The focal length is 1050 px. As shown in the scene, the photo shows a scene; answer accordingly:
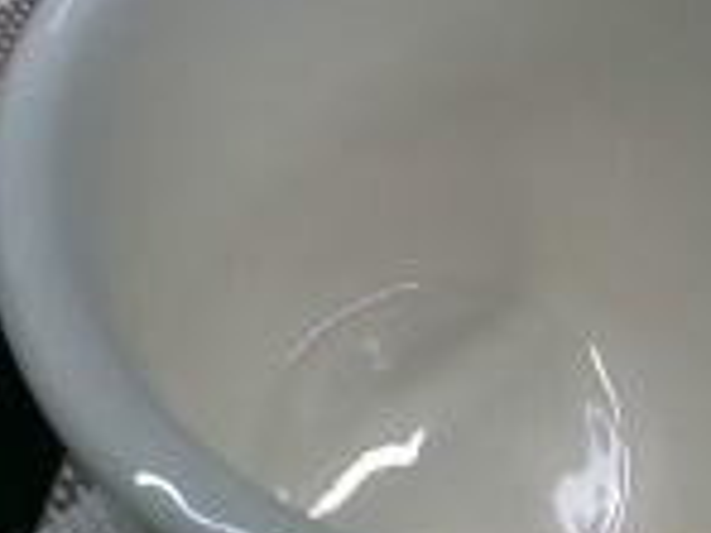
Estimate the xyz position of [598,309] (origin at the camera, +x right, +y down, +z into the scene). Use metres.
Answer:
(0.028, 0.005, 0.121)

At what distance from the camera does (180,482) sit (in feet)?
0.20

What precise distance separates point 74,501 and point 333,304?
0.04 metres

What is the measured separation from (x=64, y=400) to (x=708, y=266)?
66 millimetres

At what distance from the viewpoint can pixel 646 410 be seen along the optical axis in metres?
0.12

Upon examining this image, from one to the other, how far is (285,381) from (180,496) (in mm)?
62

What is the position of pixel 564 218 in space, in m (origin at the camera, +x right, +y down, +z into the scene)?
(0.024, -0.006, 0.117)

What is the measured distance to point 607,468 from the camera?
0.12 metres

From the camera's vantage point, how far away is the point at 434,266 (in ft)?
0.41

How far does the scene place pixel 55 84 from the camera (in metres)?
0.08

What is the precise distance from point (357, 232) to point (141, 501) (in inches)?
2.41

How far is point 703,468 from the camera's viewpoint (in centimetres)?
10.5

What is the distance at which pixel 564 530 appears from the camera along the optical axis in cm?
11.3

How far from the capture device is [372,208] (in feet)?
0.39

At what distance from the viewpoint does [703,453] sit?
10.5 cm

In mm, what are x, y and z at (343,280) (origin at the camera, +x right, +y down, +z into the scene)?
(-1, 2, 123)
